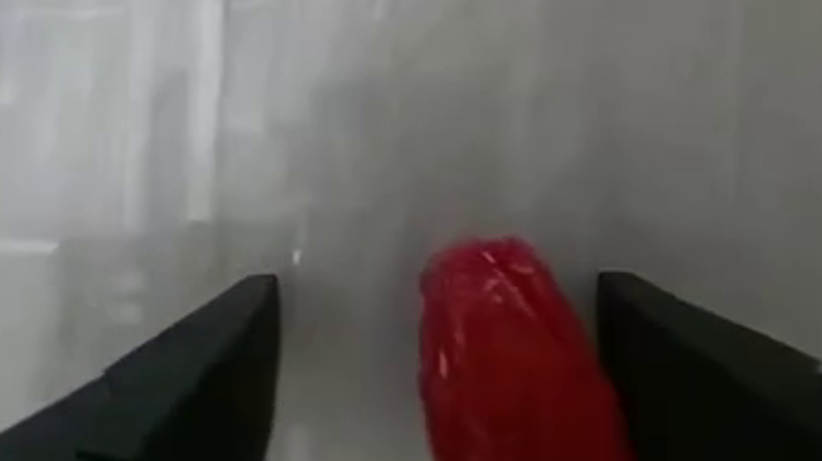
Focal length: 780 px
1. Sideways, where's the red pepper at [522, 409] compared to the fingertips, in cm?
Should be 0.7 cm right.
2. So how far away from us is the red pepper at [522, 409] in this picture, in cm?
Maybe 8.7 cm.
